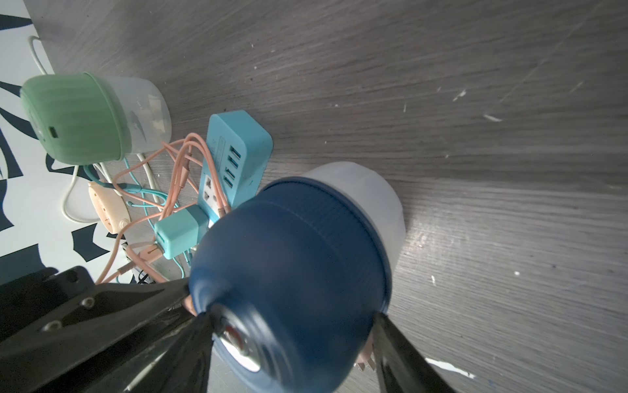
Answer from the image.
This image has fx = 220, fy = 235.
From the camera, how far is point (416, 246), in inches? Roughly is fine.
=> 6 inches
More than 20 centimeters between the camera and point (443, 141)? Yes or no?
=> No
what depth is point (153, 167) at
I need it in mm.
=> 367 millimeters
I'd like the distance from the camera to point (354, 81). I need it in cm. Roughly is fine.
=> 14 centimeters
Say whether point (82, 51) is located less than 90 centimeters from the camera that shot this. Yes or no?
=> Yes
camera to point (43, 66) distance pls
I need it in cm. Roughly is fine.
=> 55 centimeters
